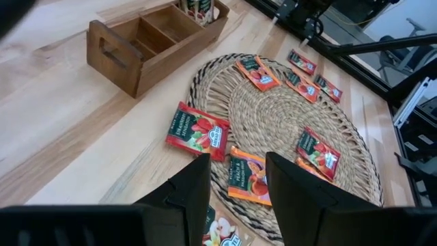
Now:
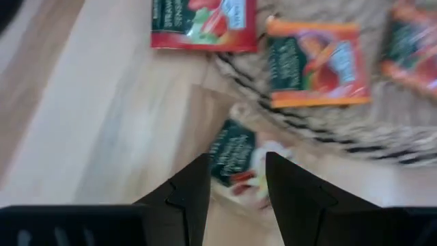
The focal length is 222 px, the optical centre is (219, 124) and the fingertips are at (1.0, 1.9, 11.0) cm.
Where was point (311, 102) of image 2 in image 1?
[250, 198]
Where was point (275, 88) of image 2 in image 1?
[230, 185]
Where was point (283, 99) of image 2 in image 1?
[234, 192]
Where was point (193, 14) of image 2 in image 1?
[192, 133]
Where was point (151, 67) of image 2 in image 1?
[160, 153]
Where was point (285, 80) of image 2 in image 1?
[236, 182]
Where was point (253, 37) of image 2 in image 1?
[223, 154]
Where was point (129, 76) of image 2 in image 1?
[145, 153]
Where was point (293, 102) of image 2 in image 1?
[240, 196]
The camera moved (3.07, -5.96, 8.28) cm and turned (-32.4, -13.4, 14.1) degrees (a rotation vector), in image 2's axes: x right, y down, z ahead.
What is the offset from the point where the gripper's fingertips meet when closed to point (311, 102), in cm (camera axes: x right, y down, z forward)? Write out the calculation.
In image 1: (250, 198)
Lens distortion: small
Corrected for the turn = (250, 198) rotated by (32.4, 13.4, -14.1) degrees = (308, 53)
Parallax in y = 53 - 102 = -49 px
Pixels from centre = 53 - 124 = -71 px
Depth = (focal length · move down - pixels from centre · move ahead) / parallax = (222 · (-5.96) - (-71) · 8.28) / (-49) = (-1323.12 - (-587.88)) / (-49) = -735.24 / (-49) = 15.0 cm
Right of the camera = (x - centre x) · depth / focal length = (311 - 219) · 15.0 / 222 = 6.2 cm
Down from the camera = (y - centre y) · depth / focal length = (102 - 124) · 15.0 / 222 = -1.5 cm
Offset = (right, down, depth) - fingertips = (6.2, -1.5, 15.0) - (1.0, 1.9, 11.0) = (5.2, -3.4, 4.0) cm
Is that point where the fingertips would close? no
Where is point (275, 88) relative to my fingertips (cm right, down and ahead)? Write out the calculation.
In image 1: (230, 185)
Lens distortion: small
Corrected for the turn = (230, 185) rotated by (32.4, 13.4, -14.1) degrees = (284, 45)
Parallax in y = 45 - 88 = -43 px
Pixels from centre = 45 - 124 = -79 px
Depth = (focal length · move down - pixels from centre · move ahead) / parallax = (222 · (-5.96) - (-79) · 8.28) / (-43) = (-1323.12 - (-654.12)) / (-43) = -669 / (-43) = 15.6 cm
Right of the camera = (x - centre x) · depth / focal length = (275 - 219) · 15.6 / 222 = 3.9 cm
Down from the camera = (y - centre y) · depth / focal length = (88 - 124) · 15.6 / 222 = -2.5 cm
Offset = (right, down, depth) - fingertips = (3.9, -2.5, 15.6) - (1.0, 1.9, 11.0) = (2.9, -4.4, 4.6) cm
Is that point where the fingertips would close? no
